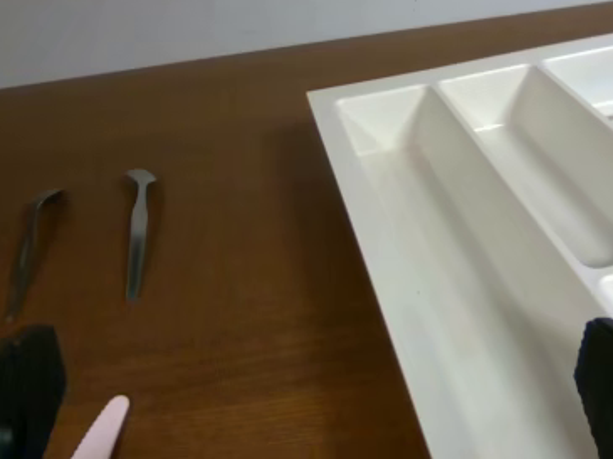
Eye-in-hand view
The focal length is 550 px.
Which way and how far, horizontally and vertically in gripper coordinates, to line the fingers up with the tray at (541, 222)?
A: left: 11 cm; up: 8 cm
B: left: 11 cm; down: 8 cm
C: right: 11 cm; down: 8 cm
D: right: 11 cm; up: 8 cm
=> C
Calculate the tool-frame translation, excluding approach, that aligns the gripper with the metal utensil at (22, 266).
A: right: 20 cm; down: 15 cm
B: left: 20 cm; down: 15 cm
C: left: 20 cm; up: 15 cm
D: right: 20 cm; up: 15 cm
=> B
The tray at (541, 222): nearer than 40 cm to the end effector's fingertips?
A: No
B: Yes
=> B
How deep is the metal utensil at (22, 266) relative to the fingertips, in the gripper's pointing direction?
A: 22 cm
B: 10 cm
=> A
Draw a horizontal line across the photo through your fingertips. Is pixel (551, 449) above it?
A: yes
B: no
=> B
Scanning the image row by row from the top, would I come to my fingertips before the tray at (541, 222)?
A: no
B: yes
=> A
